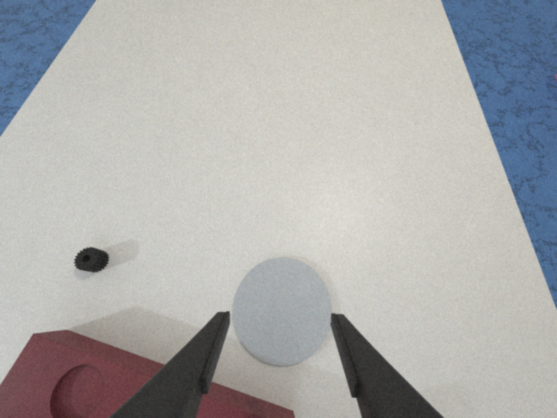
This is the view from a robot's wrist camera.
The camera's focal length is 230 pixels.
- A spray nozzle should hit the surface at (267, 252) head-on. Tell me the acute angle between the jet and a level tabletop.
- 90°.
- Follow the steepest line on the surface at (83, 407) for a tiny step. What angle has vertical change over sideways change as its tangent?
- 0°.
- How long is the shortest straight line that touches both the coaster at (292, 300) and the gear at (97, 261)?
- 12.9 cm.
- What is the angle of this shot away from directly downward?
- 23°.
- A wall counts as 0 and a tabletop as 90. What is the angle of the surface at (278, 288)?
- 90°.
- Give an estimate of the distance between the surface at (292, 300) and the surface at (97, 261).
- 18.3 cm.
